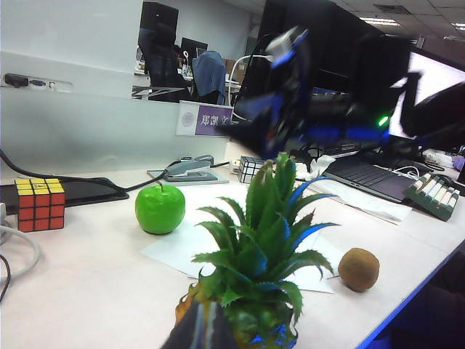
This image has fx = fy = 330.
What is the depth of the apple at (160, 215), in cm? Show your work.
Real size: about 8.1 cm
Edge pixels: (160, 183), (160, 233)
Size in pixels = 233 - 183 = 50 px
Depth = focal length * real size / size in pixels = 330 * 8.1 / 50 = 53.5 cm
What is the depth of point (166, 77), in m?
2.470
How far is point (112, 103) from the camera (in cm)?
69.6
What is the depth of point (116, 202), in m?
0.601
